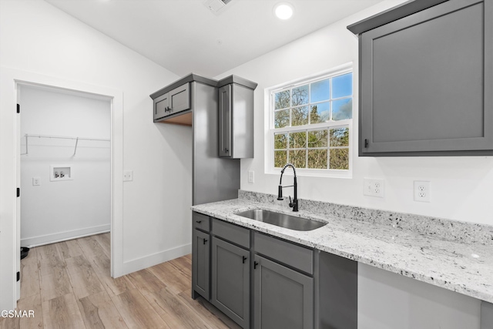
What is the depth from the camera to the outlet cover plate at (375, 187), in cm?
168.8
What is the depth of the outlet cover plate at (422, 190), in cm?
148.0
